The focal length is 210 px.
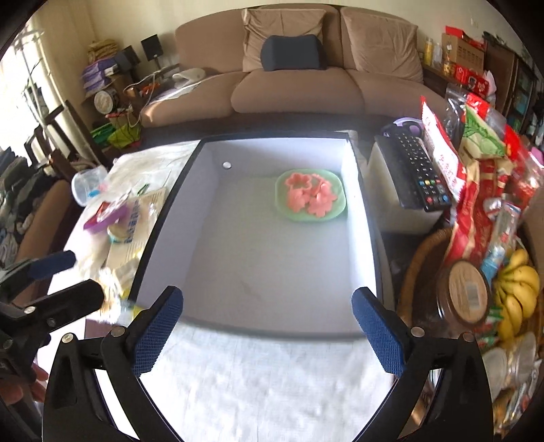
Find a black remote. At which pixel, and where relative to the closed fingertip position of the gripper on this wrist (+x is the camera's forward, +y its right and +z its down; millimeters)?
(413,173), offset (117, 212, -112)

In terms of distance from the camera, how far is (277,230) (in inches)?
14.47

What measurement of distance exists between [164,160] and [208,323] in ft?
1.573

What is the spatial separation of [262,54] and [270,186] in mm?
1212

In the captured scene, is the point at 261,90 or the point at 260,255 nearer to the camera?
the point at 260,255

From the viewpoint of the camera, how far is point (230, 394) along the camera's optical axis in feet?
0.704

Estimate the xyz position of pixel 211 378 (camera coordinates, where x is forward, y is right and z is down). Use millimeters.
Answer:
(229, -83, 220)

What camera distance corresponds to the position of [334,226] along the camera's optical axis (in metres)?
0.356

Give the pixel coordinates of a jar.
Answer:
(466, 292)

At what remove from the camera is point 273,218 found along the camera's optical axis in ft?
1.250

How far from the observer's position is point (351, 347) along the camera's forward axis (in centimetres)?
24.1

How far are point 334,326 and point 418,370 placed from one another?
250mm

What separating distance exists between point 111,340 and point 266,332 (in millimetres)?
239

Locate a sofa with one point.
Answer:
(299, 82)

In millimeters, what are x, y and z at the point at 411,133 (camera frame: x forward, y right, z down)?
(291, 263, -170)

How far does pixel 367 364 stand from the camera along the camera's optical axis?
22.3 cm

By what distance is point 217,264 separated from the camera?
0.338 meters

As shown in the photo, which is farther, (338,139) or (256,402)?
(338,139)

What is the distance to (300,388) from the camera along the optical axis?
8.49 inches
